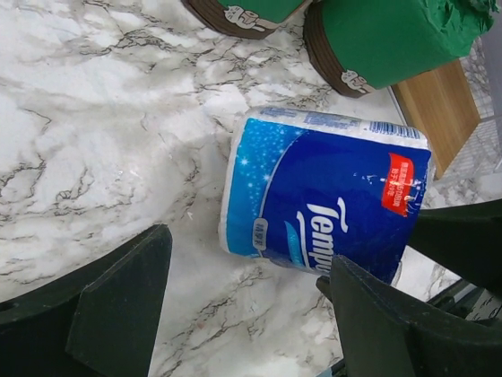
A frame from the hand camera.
**For the specked roll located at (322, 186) to have a smaller x coordinate than the marble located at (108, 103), which way must the x-axis increase across the image: right or left?**
Left.

**In a photo editor, should I drag the marble right or left to bring it horizontally closer to the specked roll?**
Right.

